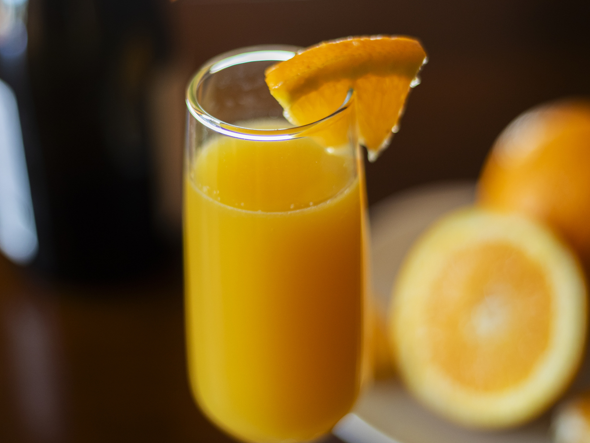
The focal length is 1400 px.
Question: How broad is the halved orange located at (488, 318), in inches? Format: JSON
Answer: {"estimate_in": 3.0}

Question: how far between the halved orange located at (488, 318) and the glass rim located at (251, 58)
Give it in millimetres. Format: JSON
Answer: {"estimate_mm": 144}

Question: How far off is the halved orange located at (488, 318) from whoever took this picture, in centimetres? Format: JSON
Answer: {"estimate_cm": 49.3}

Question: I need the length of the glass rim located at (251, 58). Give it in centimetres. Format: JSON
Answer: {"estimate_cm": 4.5}

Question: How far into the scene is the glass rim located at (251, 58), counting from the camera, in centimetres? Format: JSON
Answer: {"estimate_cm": 40.9}

